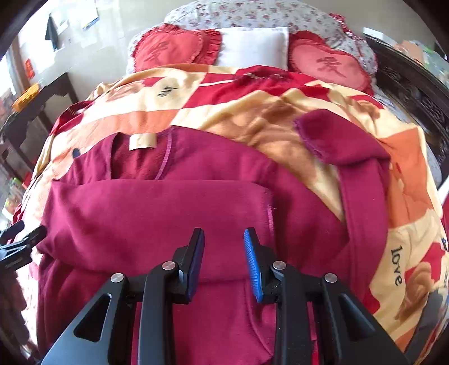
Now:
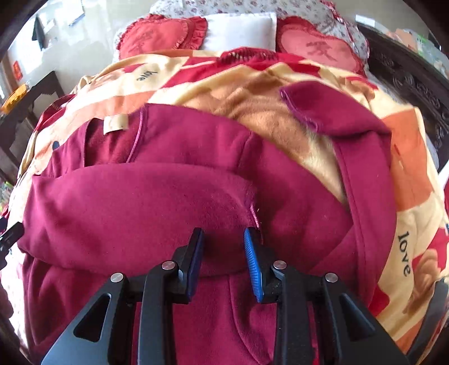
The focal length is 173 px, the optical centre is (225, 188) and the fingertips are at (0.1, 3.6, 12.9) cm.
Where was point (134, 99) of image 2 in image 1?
[158, 117]
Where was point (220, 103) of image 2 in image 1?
[242, 131]
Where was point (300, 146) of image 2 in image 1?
[309, 172]
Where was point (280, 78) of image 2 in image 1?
[293, 105]
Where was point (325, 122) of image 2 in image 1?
[331, 152]
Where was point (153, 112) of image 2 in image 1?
[181, 135]
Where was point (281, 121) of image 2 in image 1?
[294, 150]
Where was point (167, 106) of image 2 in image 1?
[194, 131]
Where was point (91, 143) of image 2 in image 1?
[116, 157]
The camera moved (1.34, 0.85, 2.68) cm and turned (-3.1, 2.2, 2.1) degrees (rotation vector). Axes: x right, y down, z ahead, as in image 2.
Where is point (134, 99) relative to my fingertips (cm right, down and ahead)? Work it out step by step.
Match in image 1: (158, 117)
Lens distortion: too large to triangulate
Estimated depth: about 19.6 cm
Right of the camera: about -12.7 cm
Down from the camera: about -12.5 cm
Offset = (right, down, depth) - fingertips = (-12.7, -12.5, 19.6) - (0.1, 3.6, 12.9) = (-12.8, -16.1, 6.7) cm
Between the fingers? no
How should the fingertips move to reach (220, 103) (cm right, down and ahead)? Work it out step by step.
Match in image 1: (242, 131)
Lens distortion: too large to triangulate
Estimated depth: about 15.2 cm
Right of the camera: about -0.4 cm
Down from the camera: about -8.2 cm
Offset = (right, down, depth) - fingertips = (-0.4, -8.2, 15.2) - (0.1, 3.6, 12.9) = (-0.5, -11.8, 2.3) cm
Between the fingers? no
